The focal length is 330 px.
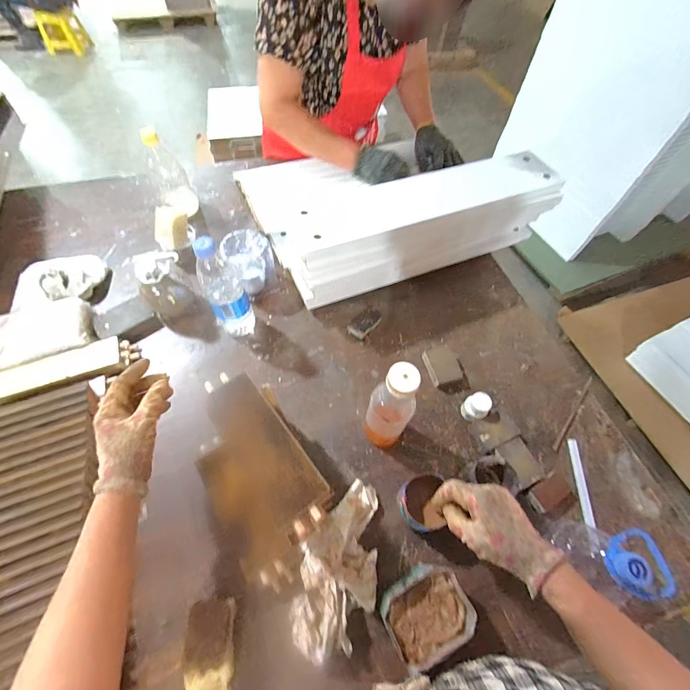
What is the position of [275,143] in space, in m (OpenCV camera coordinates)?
(-0.195, -0.566, 0.929)

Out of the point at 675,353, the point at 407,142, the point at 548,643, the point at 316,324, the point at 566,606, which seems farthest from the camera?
the point at 675,353

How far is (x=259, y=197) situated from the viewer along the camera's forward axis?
0.817 meters

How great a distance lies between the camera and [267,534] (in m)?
0.451

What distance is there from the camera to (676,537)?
0.486 meters

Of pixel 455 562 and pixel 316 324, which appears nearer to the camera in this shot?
pixel 455 562

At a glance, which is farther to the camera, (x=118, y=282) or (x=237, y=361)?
(x=118, y=282)

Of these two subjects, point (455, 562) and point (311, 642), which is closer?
point (311, 642)

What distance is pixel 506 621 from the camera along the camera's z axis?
1.446ft

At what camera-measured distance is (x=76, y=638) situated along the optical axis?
0.268m

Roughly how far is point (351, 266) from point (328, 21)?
48.4cm

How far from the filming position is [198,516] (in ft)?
1.616

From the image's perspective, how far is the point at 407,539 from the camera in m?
0.481

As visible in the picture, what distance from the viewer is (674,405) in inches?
47.40

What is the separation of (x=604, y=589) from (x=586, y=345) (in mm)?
1189

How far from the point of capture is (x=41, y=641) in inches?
10.34

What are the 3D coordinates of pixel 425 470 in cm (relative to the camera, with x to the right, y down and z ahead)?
(12.9, 20.2, 53.1)

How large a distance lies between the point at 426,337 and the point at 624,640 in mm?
472

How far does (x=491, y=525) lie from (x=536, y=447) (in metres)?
0.254

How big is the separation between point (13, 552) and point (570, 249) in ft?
7.080

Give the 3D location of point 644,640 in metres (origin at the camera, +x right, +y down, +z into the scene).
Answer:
(0.274, 0.270, 0.302)

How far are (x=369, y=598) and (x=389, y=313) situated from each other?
0.479m

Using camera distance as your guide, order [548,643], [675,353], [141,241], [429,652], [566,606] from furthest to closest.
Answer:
[675,353] > [141,241] > [548,643] > [429,652] > [566,606]
